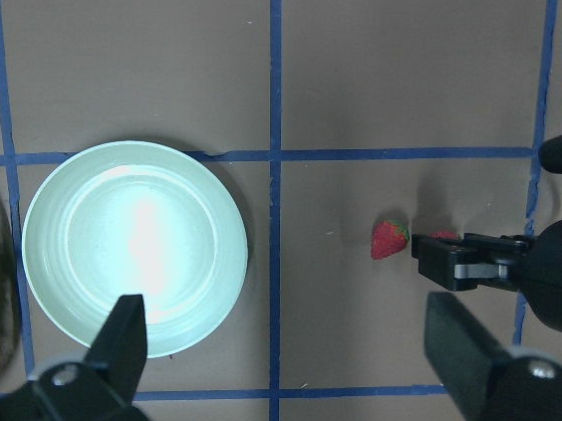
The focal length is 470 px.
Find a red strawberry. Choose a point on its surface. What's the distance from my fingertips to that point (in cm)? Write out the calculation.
Where the fingertips would meet: at (284, 304), depth ≈ 15.9 cm
Red strawberry: at (390, 237), depth ≈ 42.1 cm
Forward = object depth − fingertip depth = 42.1 − 15.9 = 26.2 cm
Right of the fingertips ≈ 11.4 cm
Down from the fingertips ≈ 0.3 cm
Distance = √(forward² + right² + down²) = √(26.2² + 11.4² + 0.3²) = 28.6 cm
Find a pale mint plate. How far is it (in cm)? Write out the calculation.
Position in the image: (131, 218)
Opposite edges: (24, 227), (245, 266)
Size in the image = √((245 − 24)² + (266 − 227)²) = 224 px
Real size ≈ 19.6 cm
Distance from the camera = focal length × real size / size in the image = 470 × 19.6 / 224 = 41.1 cm
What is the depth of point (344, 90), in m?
0.411
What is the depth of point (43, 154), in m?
0.418
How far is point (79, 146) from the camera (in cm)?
41.7
